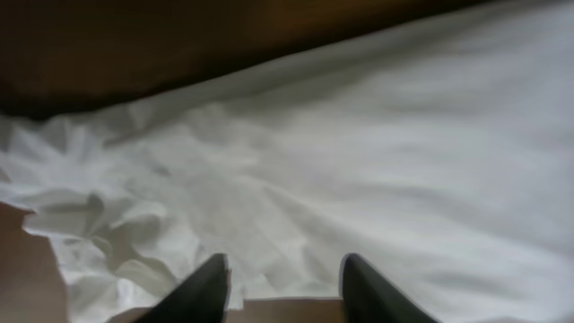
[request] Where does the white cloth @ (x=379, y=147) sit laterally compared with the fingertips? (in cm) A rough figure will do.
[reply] Around 6 centimeters to the right.
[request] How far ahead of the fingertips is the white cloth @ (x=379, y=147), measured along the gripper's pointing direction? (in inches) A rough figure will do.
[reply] 4 inches or so.
